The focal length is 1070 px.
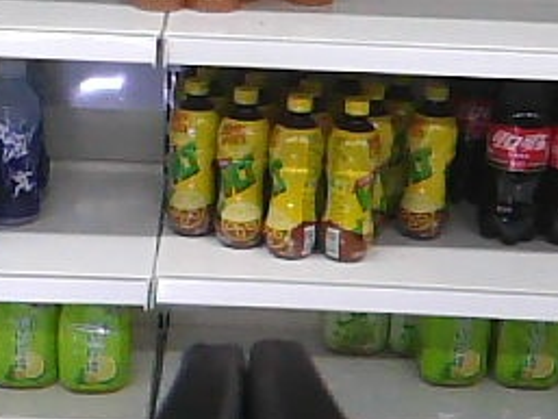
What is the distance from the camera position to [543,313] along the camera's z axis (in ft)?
4.25

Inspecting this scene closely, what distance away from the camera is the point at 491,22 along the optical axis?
128.7cm

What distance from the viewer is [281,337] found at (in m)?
1.63

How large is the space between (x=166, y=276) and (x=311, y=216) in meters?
0.19

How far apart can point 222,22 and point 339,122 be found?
7.35 inches

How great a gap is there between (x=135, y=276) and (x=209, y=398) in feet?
3.90

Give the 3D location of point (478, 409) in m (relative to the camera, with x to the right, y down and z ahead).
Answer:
(0.271, 0.272, 1.499)

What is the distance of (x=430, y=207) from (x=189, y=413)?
1.30 meters

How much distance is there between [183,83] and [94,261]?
0.797 feet

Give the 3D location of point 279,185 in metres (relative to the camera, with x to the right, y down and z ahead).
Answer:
(-0.001, -0.029, 1.297)

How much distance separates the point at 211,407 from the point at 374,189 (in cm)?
122.5

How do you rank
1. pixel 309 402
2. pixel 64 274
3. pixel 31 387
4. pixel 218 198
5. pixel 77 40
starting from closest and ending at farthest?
pixel 309 402, pixel 77 40, pixel 64 274, pixel 218 198, pixel 31 387

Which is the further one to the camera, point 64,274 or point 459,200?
point 459,200

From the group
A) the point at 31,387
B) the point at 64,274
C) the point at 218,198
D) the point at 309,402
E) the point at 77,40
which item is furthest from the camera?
the point at 31,387

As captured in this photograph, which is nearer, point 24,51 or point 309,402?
point 309,402

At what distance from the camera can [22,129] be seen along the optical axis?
53.07 inches

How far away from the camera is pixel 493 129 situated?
1.37m

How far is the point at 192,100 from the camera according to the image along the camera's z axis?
4.311 ft

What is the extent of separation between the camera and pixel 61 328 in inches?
56.93

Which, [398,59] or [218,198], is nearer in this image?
[398,59]

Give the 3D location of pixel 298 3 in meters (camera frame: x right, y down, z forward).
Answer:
(0.023, -0.257, 1.328)

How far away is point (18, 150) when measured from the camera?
135.3cm

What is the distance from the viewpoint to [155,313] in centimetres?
165.3
